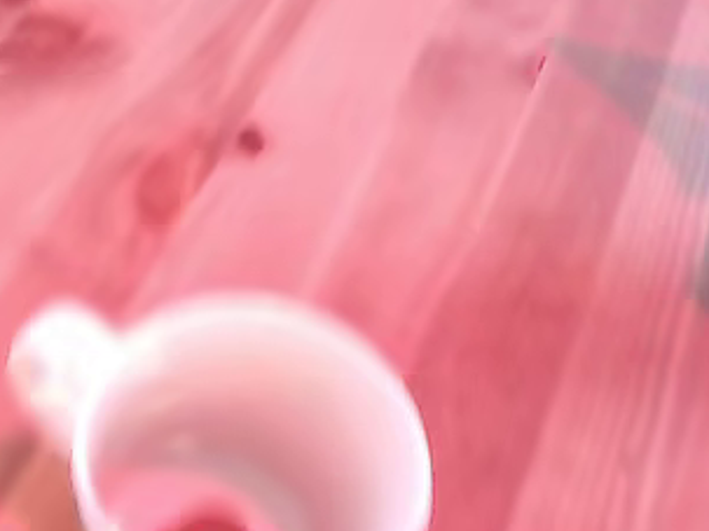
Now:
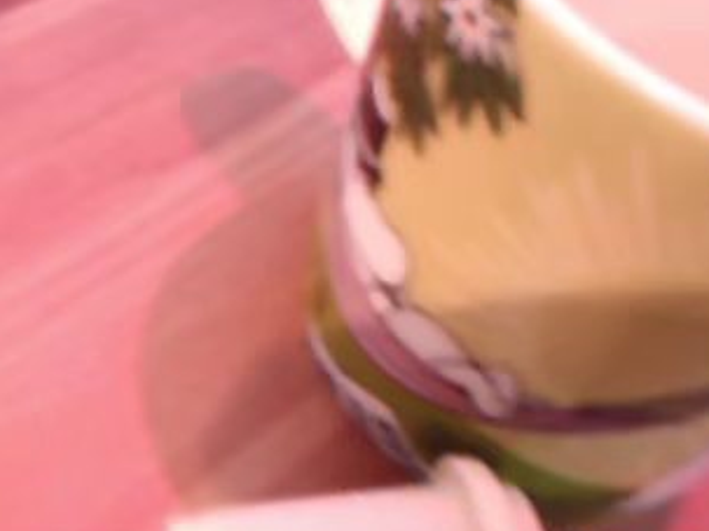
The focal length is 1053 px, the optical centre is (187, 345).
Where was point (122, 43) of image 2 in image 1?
out of view
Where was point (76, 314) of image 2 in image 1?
out of view
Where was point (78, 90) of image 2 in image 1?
out of view
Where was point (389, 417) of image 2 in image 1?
out of view
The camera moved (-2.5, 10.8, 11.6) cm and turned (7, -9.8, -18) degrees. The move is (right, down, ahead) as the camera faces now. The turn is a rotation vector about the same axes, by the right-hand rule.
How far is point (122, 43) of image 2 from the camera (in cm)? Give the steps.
Match in image 1: out of view, so can't triangulate
Estimated depth ≈ 19.9 cm
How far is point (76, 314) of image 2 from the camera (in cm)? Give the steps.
Match in image 1: out of view, so can't triangulate
Estimated depth ≈ 16.5 cm
